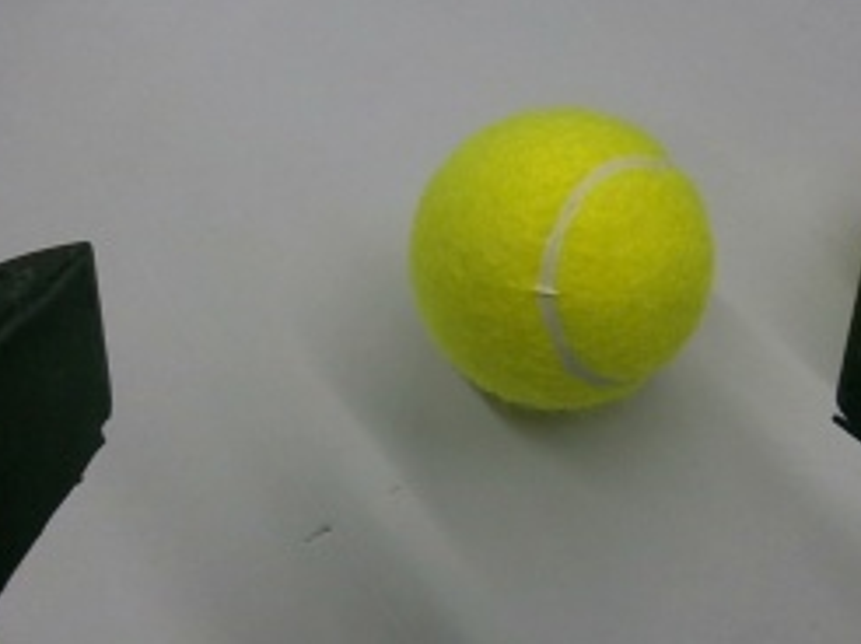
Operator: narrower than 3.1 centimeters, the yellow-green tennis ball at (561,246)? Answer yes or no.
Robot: no
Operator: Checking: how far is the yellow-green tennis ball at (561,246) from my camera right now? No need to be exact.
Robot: 14 centimeters
